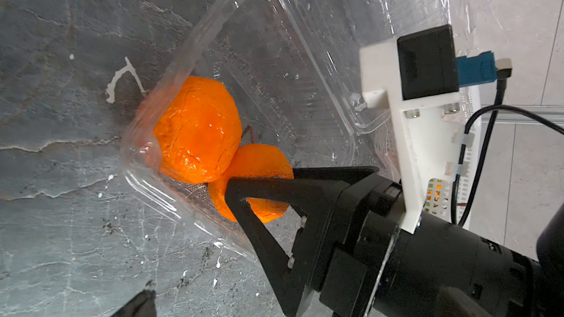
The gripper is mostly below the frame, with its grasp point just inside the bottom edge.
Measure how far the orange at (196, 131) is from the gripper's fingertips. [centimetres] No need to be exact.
Estimated at 10 centimetres.
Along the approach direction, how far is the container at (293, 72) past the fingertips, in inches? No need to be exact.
That'd be 8 inches.
